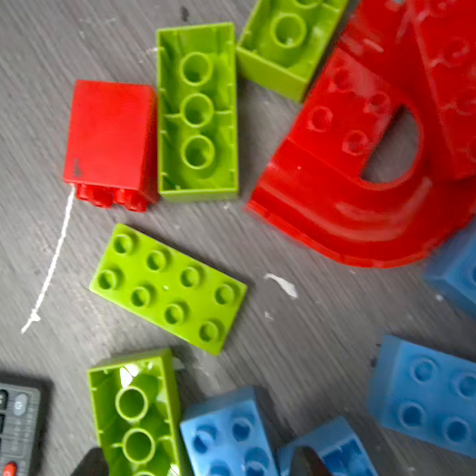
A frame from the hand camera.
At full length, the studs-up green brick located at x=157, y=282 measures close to 63 millimetres.
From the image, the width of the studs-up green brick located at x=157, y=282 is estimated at 31 millimetres.
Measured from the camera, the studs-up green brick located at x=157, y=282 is 161 millimetres away.
